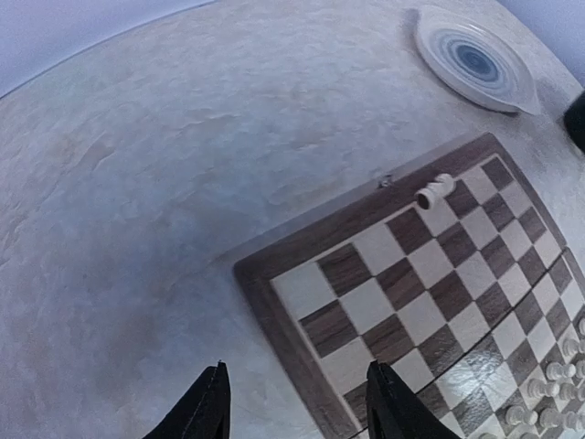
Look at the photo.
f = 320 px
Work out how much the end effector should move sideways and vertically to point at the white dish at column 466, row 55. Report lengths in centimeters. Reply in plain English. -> It needs 23.7 cm to the right and 13.2 cm up.
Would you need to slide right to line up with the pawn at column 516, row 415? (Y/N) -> Y
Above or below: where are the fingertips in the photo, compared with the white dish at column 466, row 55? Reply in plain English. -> The fingertips appear below the white dish at column 466, row 55 in the photo.
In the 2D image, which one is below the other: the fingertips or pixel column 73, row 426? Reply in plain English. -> Pixel column 73, row 426 appears below the fingertips in the 2D image.
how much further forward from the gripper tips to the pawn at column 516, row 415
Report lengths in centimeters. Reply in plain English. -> About 2.7 cm along the axis.
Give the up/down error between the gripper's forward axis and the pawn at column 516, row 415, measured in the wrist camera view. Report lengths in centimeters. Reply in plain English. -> 12.3 cm down.
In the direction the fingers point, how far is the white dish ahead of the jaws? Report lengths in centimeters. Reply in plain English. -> The white dish is 35.6 cm ahead.
